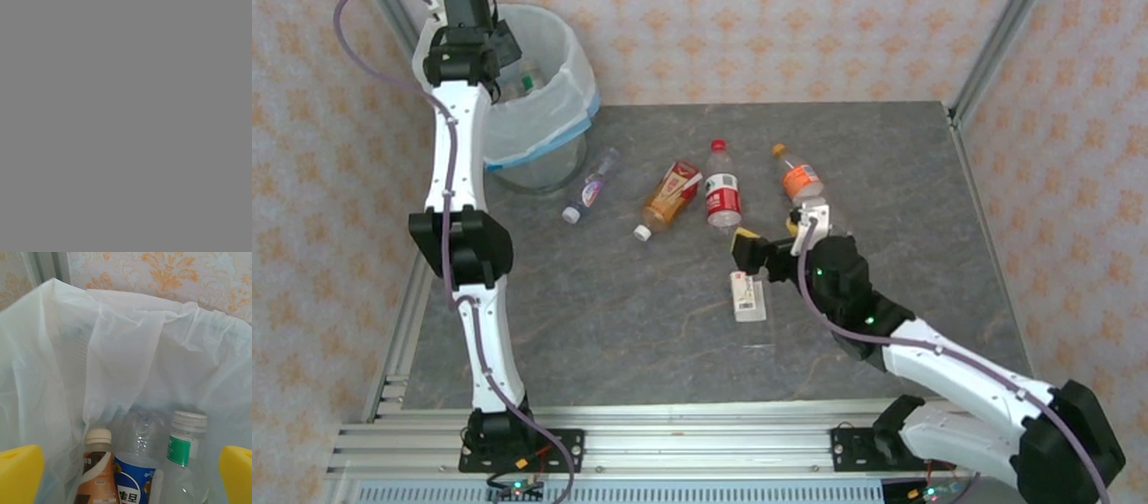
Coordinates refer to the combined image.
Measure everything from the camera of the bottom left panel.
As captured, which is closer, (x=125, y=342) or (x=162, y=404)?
(x=125, y=342)

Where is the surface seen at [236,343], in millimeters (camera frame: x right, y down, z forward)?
(88, -28, 162)

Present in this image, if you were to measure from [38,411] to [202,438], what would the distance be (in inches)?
7.15

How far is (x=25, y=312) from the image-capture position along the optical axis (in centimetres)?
11.8

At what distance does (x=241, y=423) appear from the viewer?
20.0cm

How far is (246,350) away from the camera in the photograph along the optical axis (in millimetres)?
162

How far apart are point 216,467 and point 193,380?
0.116 m

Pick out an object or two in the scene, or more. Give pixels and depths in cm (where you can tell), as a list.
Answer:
- white liner (120,352): 16.6 cm
- blue-labelled bottle (136,481): 25.1 cm
- green-banded clear bottle (186,449)
- brown bottle (95,470): 23.5 cm

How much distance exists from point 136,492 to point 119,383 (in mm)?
143

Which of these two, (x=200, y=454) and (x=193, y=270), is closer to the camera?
(x=193, y=270)

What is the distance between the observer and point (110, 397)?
22.5cm

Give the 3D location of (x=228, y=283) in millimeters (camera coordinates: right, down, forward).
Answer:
(91, -84, 180)

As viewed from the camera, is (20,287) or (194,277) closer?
(194,277)

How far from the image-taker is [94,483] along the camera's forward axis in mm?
226

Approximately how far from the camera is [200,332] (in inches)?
6.46

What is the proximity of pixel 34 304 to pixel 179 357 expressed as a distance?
0.120 meters

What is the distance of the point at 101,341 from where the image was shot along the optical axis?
0.508 feet

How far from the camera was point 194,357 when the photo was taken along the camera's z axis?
0.591 feet
